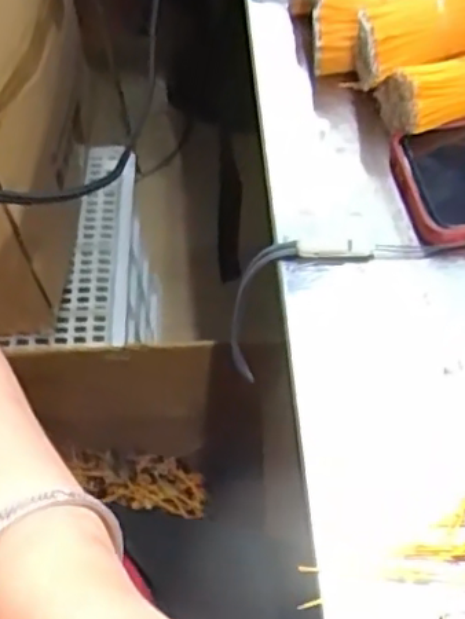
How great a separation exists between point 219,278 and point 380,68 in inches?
43.50

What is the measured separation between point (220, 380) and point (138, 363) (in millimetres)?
95

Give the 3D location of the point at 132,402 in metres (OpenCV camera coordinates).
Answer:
(-0.118, 0.110, 0.896)

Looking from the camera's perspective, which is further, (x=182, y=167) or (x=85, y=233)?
(x=182, y=167)

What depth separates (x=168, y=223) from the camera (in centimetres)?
151.0

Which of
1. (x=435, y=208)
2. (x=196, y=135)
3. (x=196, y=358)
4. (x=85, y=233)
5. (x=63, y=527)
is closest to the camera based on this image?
(x=63, y=527)

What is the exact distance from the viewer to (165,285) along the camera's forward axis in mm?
1551

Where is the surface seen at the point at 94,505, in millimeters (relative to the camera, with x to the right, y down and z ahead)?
(-48, 67, 257)

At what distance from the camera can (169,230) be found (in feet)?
4.958

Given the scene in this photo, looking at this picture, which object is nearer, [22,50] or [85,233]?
[22,50]

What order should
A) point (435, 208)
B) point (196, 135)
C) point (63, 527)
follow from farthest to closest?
point (196, 135)
point (435, 208)
point (63, 527)

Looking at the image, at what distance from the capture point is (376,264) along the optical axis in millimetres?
390

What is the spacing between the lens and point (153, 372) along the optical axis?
33.10 inches

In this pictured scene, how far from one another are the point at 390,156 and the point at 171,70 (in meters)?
0.944

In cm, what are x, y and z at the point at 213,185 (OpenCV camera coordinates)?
(-3.6, -22.9, 146.0)

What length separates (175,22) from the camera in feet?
3.764

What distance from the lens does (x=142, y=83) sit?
66.33 inches

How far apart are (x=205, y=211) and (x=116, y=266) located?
0.489 m

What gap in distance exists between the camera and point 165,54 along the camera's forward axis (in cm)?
125.6

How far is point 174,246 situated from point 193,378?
0.702m

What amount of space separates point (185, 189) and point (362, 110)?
3.517ft

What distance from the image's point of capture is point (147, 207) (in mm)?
1509

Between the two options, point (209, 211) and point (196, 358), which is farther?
point (209, 211)
